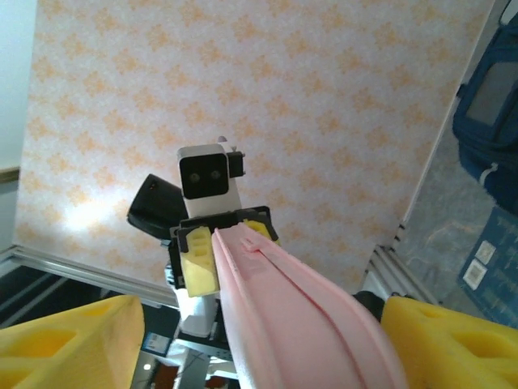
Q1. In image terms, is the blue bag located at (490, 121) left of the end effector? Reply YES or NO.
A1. NO

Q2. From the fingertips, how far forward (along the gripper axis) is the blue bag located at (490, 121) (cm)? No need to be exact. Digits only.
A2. 33

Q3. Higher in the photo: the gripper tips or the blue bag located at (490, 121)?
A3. the blue bag located at (490, 121)

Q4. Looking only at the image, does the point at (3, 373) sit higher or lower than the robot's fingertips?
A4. lower

